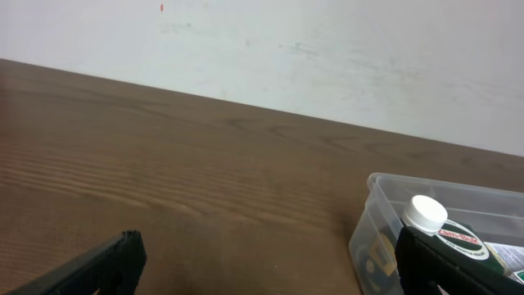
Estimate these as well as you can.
Quick one: fingertip distance to the box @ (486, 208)? Round it. Say it as you would aloud.
Answer: Thirty-five centimetres
